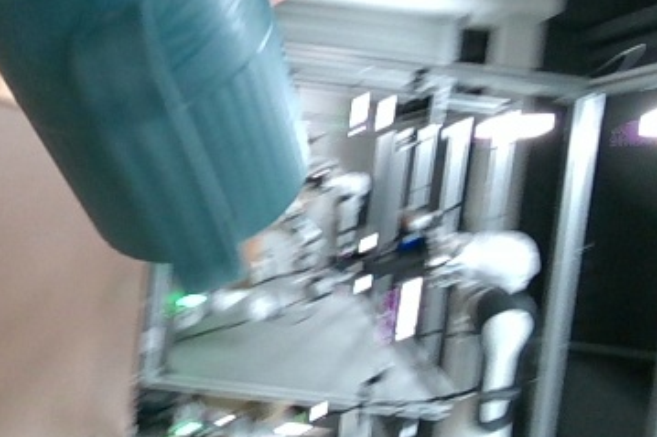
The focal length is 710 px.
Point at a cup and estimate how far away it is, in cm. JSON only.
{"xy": [136, 77], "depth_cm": 16.9}
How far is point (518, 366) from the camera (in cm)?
129.6
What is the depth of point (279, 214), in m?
0.215
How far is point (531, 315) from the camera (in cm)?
125.1
